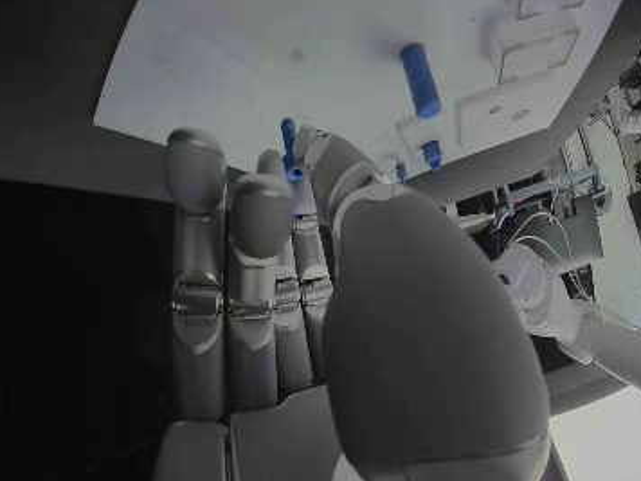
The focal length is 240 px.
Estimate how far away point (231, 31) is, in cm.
8.9
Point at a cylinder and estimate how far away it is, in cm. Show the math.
Pixel: (427, 105)
Edge pixels: (411, 45), (431, 118)
Apparent size = √((431 - 411)² + (118 - 45)²) = 76 px
Actual size ≈ 3.9 cm
Distance = focal length · actual size / apparent size = 240 · 3.9 / 76 = 12.3 cm
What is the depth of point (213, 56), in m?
0.110
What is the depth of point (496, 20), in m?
0.124
